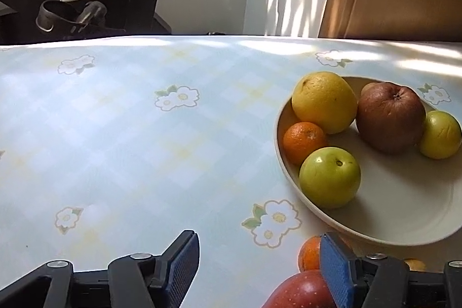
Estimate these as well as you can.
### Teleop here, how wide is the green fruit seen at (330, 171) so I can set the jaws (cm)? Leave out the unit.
5

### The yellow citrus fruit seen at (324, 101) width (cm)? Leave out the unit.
6

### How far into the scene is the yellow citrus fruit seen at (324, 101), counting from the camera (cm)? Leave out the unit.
32

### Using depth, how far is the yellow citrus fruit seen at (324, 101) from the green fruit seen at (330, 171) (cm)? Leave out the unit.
7

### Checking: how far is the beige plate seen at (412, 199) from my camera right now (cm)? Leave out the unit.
32

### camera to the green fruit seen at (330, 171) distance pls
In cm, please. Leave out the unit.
28

